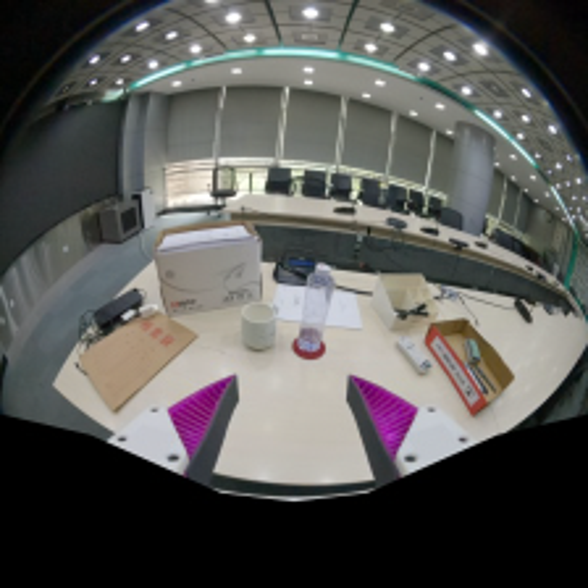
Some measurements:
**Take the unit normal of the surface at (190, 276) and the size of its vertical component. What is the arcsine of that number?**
2 deg

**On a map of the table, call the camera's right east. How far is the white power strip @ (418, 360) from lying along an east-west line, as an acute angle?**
68 deg

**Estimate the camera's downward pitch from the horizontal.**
33 deg

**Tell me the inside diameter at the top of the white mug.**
3.1 in

